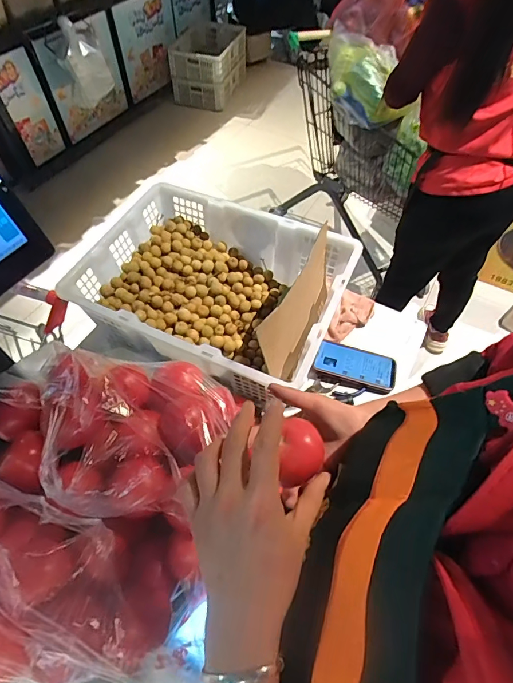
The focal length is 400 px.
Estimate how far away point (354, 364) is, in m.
0.789
